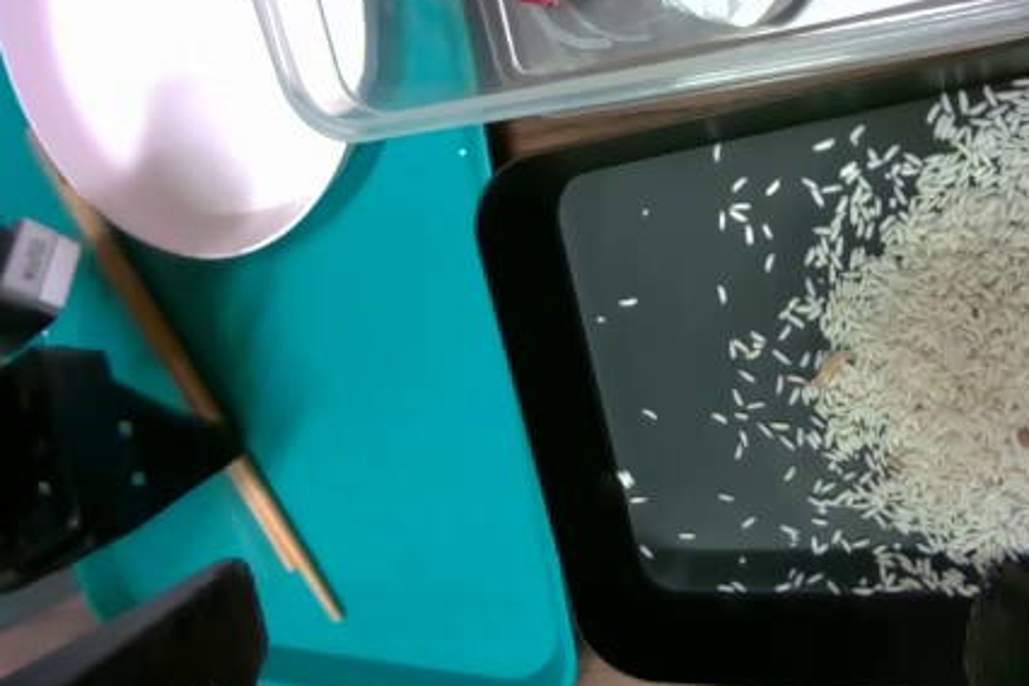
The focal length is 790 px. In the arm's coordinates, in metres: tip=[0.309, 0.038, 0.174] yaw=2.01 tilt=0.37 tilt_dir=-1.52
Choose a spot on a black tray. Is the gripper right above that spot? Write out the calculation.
Black tray: pixel (600, 235)
Going straight down, the gripper lands at: (798, 276)
Error right in the image ~ -0.069 m
Error up in the image ~ 0.008 m
Image right, in the arm's axes = (cos(yaw), sin(yaw)) = (cos(2.01), sin(2.01)) = (-0.425, 0.905)
Image up, in the arm's axes = (-sin(yaw), cos(yaw)) = (-0.905, -0.425)
Move = error right * image right + error up * image up = -0.069 * (-0.425, 0.905) + 0.008 * (-0.905, -0.425) = (0.022, -0.066) m
New position = tip + move = (0.309, 0.038) + (0.022, -0.066) = (0.331, -0.028) m
Length of the move = sqrt(0.022**2 + (-0.066)**2) = 0.070 m
Lined up (within 0.02 m)? 0.070 >= 0.02, so no
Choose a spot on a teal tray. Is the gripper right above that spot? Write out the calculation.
Teal tray: pixel (336, 324)
Going straight down, the gripper lands at: (798, 276)
Error right in the image ~ -0.190 m
Error up in the image ~ -0.039 m
Image right, in the arm's axes = (cos(yaw), sin(yaw)) = (cos(2.01), sin(2.01)) = (-0.425, 0.905)
Image up, in the arm's axes = (-sin(yaw), cos(yaw)) = (-0.905, -0.425)
Move = error right * image right + error up * image up = -0.190 * (-0.425, 0.905) + (-0.039) * (-0.905, -0.425) = (0.116, -0.155) m
New position = tip + move = (0.309, 0.038) + (0.116, -0.155) = (0.425, -0.117) m
Length of the move = sqrt(0.116**2 + (-0.155)**2) = 0.194 m
Lined up (within 0.02 m)? 0.194 >= 0.02, so no
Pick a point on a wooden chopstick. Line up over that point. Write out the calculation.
Wooden chopstick: pixel (126, 283)
Going straight down, the gripper lands at: (798, 276)
Error right in the image ~ -0.302 m
Error up in the image ~ -0.029 m
Image right, in the arm's axes = (cos(yaw), sin(yaw)) = (cos(2.01), sin(2.01)) = (-0.425, 0.905)
Image up, in the arm's axes = (-sin(yaw), cos(yaw)) = (-0.905, -0.425)
Move = error right * image right + error up * image up = -0.302 * (-0.425, 0.905) + (-0.029) * (-0.905, -0.425) = (0.155, -0.261) m
New position = tip + move = (0.309, 0.038) + (0.155, -0.261) = (0.464, -0.223) m
Length of the move = sqrt(0.155**2 + (-0.261)**2) = 0.304 m
Already lined up (within 0.02 m)? 0.304 >= 0.02, so no
